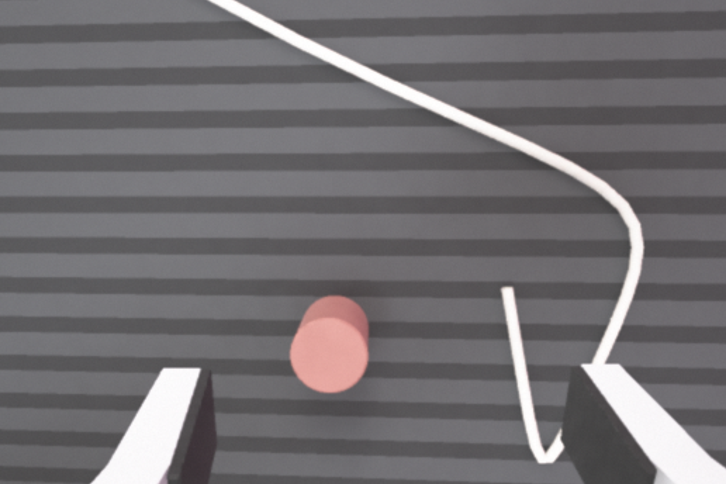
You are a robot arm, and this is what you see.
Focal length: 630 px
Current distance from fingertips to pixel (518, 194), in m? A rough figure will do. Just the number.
0.28
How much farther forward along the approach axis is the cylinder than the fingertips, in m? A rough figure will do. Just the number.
0.19
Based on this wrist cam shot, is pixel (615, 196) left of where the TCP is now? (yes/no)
No
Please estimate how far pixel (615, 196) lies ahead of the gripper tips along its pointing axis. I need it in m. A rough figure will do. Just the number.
0.25
